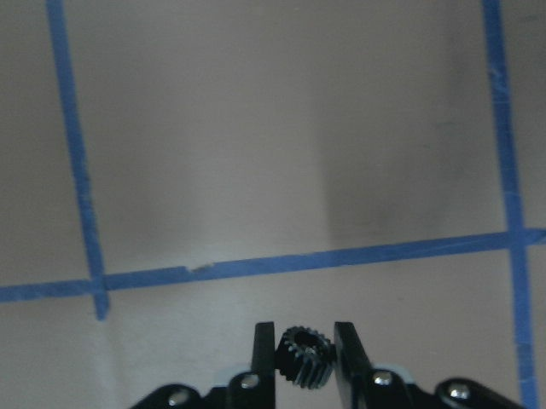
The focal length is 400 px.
<question>how far away is the small black toothed bearing gear at 306,353 from the camera in this shot
Report lengths in inches. Use a full sentence.</question>
<answer>The z-distance from the camera to the small black toothed bearing gear at 306,353 is 5.7 inches.</answer>
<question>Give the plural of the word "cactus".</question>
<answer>Cacti (or cactuses)</answer>
<question>Distance of the spot at 237,302 from the lens? Report lengths in inches. Use a full sentence.</question>
<answer>In this image, the depth of the spot at 237,302 is roughly 9.3 inches.</answer>
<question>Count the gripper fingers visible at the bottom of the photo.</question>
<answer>Two</answer>
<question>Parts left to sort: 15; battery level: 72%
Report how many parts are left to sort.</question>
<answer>There are 15 parts left to sort.</answer>
<question>how far between the spot at 339,55 and the spot at 493,365
Report lengths in inches. Use a full sentence.</question>
<answer>Taking depth into account, the spot at 339,55 and the spot at 493,365 are 7.9 inches apart.</answer>
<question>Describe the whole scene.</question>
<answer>A black gripper at the bottom of the view holds a small, dark, toothed part between its fingers. Beneath it is a plain greyish-beige surface marked with strips of blue tape that cross each other. Soft shadows fall across the otherwise empty area.</answer>
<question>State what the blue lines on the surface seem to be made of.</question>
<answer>The blue lines seem to be made of adhesive tape.</answer>
